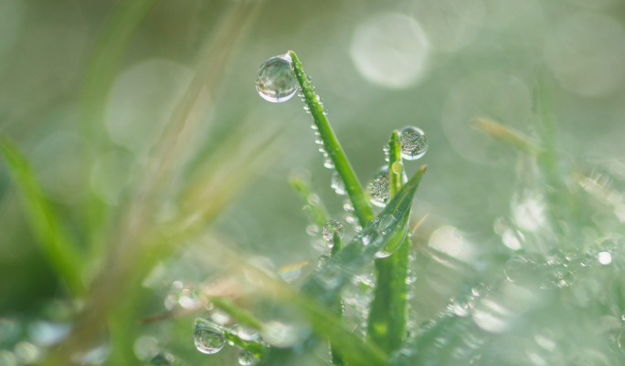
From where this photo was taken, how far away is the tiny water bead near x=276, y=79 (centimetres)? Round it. It's about 4 centimetres away.
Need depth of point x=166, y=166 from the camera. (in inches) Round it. Around 2 inches.
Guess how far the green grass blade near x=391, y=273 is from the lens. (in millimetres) Somewhere near 32 millimetres.
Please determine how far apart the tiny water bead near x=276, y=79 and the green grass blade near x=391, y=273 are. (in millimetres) Estimated: 13 millimetres.
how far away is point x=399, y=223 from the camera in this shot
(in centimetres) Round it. Looks like 3 centimetres.
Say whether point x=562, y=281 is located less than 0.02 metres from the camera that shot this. no
